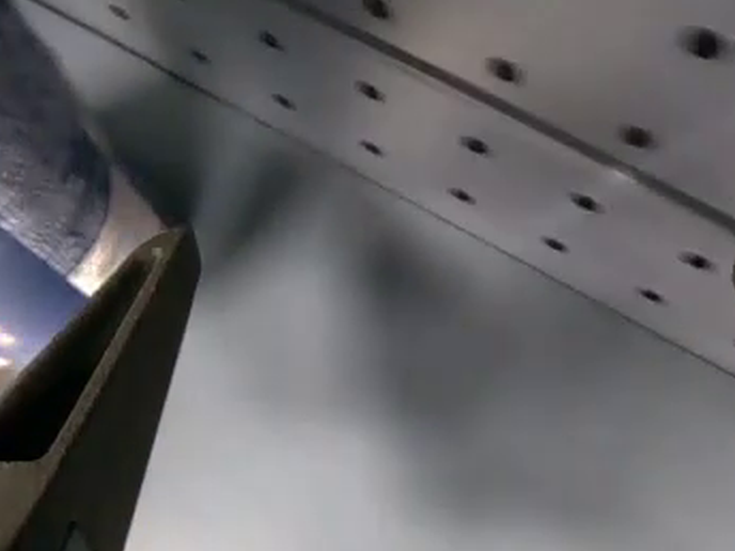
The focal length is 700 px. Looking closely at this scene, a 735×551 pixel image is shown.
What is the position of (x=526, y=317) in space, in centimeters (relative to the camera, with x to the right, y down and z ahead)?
(4.5, 1.1, 19.6)

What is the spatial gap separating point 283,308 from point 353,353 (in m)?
0.023

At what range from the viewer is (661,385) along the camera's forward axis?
7.49 inches

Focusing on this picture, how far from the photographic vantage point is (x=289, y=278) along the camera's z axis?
0.652 feet

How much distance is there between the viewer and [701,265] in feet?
0.510

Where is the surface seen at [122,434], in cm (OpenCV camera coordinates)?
(-3.1, 2.0, 9.4)

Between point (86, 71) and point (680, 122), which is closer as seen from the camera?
point (680, 122)

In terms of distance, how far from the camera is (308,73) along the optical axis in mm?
164

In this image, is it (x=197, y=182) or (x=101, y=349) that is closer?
(x=101, y=349)

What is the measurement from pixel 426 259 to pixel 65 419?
12.4 centimetres

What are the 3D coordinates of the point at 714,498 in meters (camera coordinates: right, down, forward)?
(0.092, 0.059, 0.181)

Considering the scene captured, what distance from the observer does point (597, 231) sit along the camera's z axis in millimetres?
165

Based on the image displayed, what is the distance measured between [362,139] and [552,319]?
0.237 feet

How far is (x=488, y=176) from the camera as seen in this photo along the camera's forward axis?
0.547ft

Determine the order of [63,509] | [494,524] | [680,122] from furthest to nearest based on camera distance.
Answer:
[494,524] > [680,122] > [63,509]

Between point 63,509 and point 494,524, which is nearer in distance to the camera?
point 63,509

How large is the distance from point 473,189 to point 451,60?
47 mm

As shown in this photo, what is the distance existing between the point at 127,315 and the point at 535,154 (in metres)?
0.090

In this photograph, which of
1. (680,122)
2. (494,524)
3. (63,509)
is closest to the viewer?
(63,509)

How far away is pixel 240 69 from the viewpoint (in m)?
0.180

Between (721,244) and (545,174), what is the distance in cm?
4.0

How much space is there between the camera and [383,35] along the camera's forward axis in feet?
0.447

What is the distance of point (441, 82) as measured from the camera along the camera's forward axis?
0.142 meters
